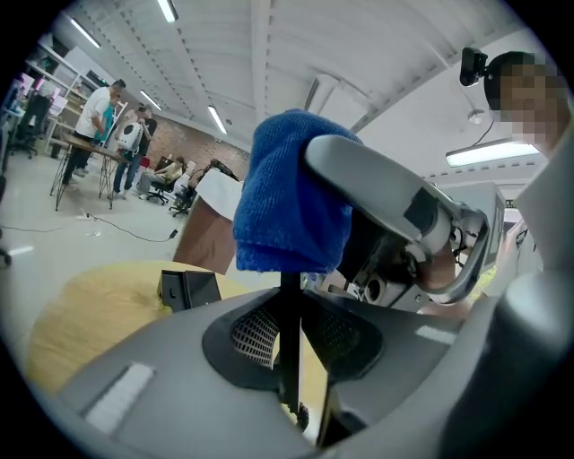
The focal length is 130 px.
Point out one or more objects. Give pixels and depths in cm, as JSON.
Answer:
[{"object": "cloth", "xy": [287, 192], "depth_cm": 7.7}]

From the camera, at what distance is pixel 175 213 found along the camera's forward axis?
7.851 feet

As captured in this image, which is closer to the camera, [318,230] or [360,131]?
[318,230]

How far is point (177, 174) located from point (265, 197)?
3.732m

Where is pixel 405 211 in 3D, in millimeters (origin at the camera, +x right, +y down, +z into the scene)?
(69, -9, 65)

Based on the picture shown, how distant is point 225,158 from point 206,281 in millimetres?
4640

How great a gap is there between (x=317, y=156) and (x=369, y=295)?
131 millimetres

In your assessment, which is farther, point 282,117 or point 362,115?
point 362,115

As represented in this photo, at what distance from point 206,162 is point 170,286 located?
4.762m

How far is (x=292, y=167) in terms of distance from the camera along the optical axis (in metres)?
0.079

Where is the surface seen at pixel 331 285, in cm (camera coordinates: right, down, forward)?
(56.0, 78.8, 165.2)

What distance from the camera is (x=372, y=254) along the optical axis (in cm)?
11.2

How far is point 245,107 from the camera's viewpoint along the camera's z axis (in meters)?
2.475

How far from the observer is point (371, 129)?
5.542 feet

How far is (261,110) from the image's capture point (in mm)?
2316

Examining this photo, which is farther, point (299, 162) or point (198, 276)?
point (198, 276)

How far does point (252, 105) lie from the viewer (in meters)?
2.351

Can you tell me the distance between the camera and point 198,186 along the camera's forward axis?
2.360 ft
